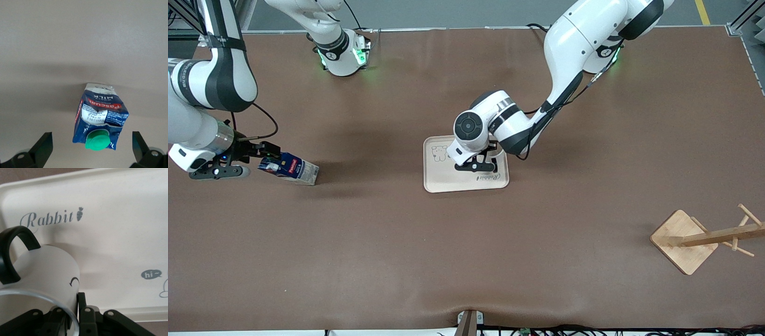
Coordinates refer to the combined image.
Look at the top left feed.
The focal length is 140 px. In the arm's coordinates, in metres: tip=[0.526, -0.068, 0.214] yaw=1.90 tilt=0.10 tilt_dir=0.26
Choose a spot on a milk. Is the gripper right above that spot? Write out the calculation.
Milk: pixel (100, 112)
Spot straight below the gripper: (92, 128)
Gap right in the image ≈ 0.010 m
Gap up in the image ≈ 0.021 m
Image right, in the arm's axes = (cos(yaw), sin(yaw)) = (cos(1.90), sin(1.90)) = (-0.323, 0.946)
Image up, in the arm's axes = (-sin(yaw), cos(yaw)) = (-0.946, -0.323)
Move = gap right × image right + gap up × image up = 0.010 × (-0.323, 0.946) + 0.021 × (-0.946, -0.323) = (-0.023, 0.003) m
Goal = tip + move = (0.526, -0.068) + (-0.023, 0.003) = (0.503, -0.065) m
Length of the move = √((-0.023)² + 0.003²) = 0.023 m
Lined up (within 0.02 m)? 0.023 ≥ 0.02, so no
